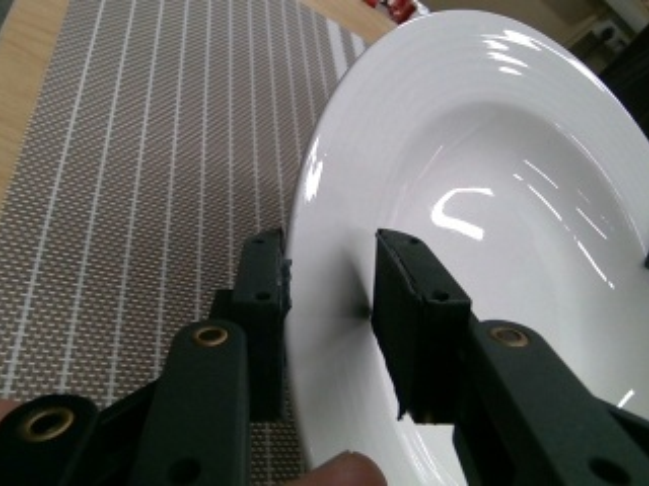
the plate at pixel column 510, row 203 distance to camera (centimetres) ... 18.9
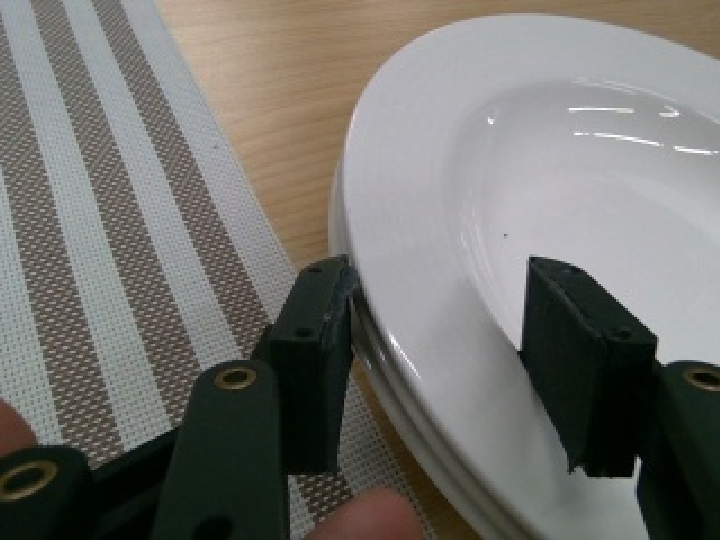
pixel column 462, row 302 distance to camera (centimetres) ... 9.8
